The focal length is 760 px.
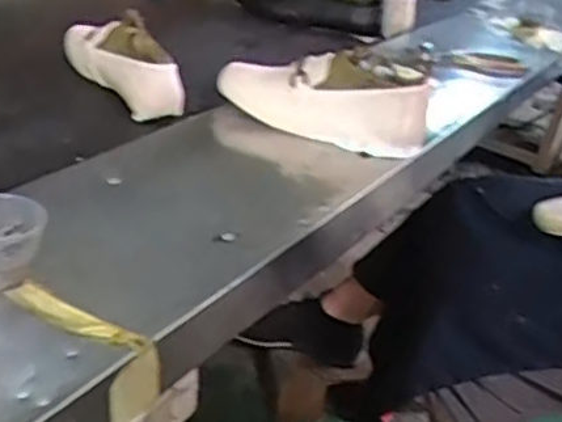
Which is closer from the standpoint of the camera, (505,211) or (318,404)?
(505,211)

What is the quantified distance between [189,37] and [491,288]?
763 mm

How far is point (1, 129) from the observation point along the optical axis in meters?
0.84

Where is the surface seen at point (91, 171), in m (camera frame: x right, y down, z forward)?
(-0.174, -0.037, 0.699)

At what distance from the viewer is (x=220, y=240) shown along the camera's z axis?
0.64m

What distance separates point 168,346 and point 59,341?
0.29 metres

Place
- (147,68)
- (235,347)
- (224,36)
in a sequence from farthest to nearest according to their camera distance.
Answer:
1. (235,347)
2. (224,36)
3. (147,68)

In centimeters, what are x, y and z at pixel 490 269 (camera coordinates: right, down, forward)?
(25.4, 7.1, 91.2)

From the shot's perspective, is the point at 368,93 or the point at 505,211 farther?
the point at 505,211

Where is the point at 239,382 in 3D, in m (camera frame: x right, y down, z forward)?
(-0.082, 0.335, 1.484)

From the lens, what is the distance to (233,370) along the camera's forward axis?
1.48 meters

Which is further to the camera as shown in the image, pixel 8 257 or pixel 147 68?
pixel 147 68

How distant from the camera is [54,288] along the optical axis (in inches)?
22.48

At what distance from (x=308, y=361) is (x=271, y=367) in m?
0.07

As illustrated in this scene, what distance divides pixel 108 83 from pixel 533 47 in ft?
2.54

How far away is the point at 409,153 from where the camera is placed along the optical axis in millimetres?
828

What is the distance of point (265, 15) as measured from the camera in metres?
1.35

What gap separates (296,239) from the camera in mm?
651

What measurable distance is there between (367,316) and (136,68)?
0.62m

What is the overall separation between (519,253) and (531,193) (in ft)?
0.46

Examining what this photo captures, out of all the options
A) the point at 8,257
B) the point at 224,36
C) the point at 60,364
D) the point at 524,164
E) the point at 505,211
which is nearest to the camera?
the point at 60,364

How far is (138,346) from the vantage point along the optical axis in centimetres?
50.0

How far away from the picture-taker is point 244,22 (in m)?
1.33
